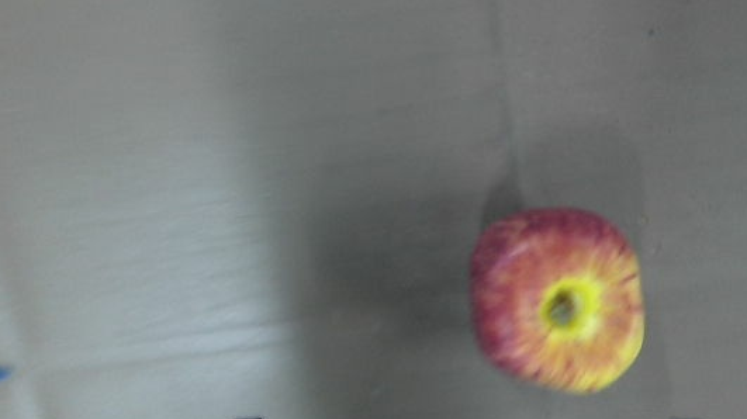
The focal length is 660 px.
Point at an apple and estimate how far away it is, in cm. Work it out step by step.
Location: (557, 304)
Edge pixels: (471, 300), (642, 300)
Size in the image = 642 - 471 = 171 px
Physical size: about 4.9 cm
Distance = focal length * physical size / size in the image = 660 * 4.9 / 171 = 18.9 cm
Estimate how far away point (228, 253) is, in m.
0.251
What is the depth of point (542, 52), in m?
0.234
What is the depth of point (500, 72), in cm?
23.6
